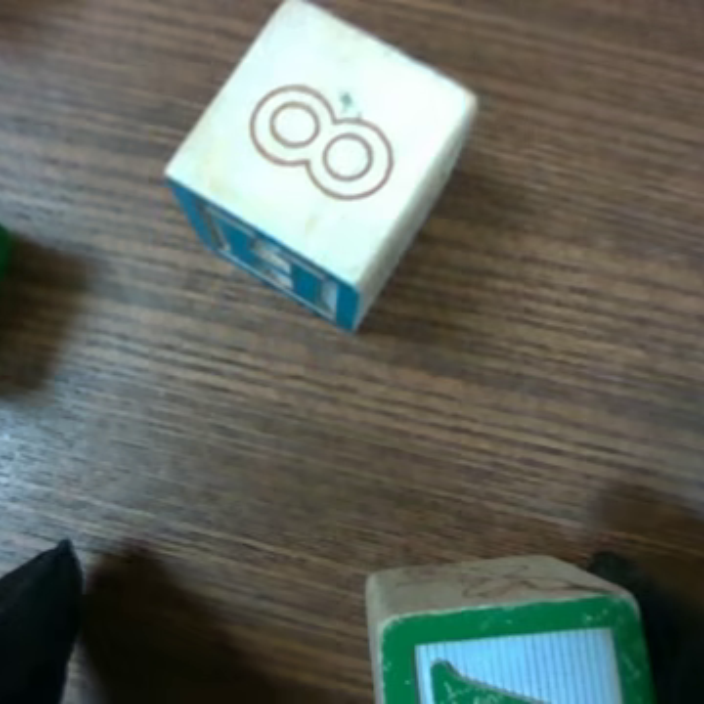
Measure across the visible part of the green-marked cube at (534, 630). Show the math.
Real size ≈ 3.1 cm
Opposite edges: (370, 630), (640, 630)
Apparent size = 640 - 370 = 270 px
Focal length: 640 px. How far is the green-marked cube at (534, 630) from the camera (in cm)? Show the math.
Depth = focal length × real size / apparent size = 640 × 3.1 / 270 = 7.3 cm
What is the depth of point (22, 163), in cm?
11.5
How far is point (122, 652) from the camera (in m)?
0.101
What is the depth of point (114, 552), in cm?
10.3
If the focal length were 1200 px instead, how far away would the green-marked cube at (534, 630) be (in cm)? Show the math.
Depth = focal length × real size / apparent size = 1200 × 3.1 / 270 = 13.8 cm
